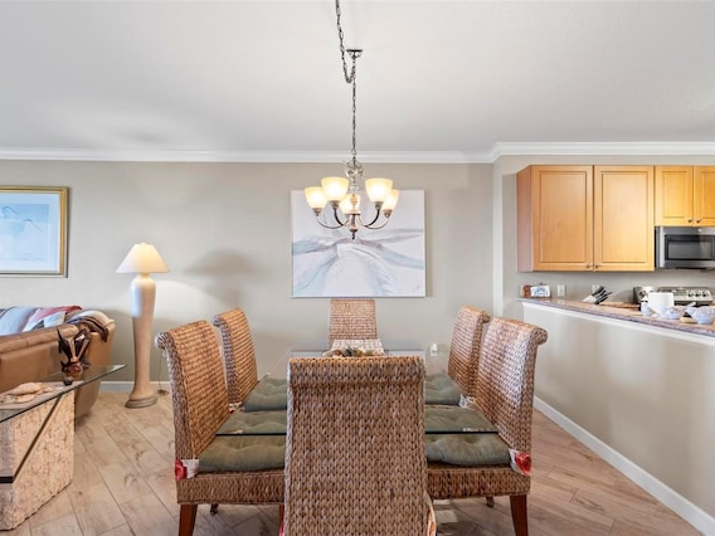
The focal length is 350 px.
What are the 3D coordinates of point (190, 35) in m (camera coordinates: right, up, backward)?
(-0.88, 1.23, -1.91)

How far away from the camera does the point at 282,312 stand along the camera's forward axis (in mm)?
3683

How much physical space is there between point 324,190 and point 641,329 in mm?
2025

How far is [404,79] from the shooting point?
7.53 feet

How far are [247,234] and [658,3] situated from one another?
343 centimetres

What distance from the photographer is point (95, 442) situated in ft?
8.66

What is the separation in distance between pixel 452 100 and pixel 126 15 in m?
1.98

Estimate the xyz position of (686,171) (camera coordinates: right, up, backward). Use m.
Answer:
(3.05, 0.89, -3.20)

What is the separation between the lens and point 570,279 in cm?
349

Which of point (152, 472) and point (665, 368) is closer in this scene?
point (665, 368)

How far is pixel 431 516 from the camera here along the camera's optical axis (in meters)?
1.09

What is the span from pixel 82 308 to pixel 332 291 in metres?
2.52

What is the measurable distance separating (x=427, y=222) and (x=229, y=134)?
2.07m

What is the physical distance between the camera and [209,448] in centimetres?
143

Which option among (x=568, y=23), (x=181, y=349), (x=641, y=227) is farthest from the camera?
(x=641, y=227)

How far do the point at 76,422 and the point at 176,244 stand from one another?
173 cm

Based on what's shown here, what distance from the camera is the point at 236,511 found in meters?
1.89

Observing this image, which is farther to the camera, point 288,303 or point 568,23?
point 288,303

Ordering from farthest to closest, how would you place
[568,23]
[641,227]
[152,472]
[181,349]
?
[641,227] > [152,472] > [568,23] > [181,349]

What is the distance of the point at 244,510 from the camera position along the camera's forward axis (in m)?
1.90

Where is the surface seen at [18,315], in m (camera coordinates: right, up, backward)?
(-3.13, -0.44, -3.37)

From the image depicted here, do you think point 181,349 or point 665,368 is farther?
point 665,368

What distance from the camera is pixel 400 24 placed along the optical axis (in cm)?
179
